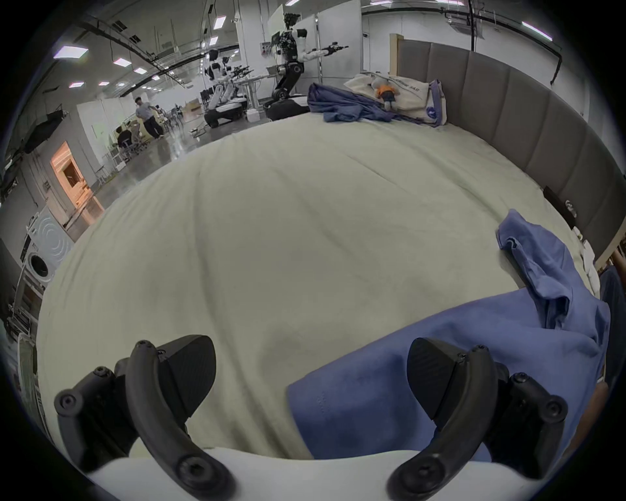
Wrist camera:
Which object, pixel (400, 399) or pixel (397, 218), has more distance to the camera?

pixel (397, 218)

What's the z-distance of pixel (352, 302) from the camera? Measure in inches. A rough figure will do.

5

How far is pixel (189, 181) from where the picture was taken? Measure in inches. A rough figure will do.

11

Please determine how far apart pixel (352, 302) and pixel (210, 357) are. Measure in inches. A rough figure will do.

4

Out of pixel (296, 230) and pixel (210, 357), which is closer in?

pixel (210, 357)

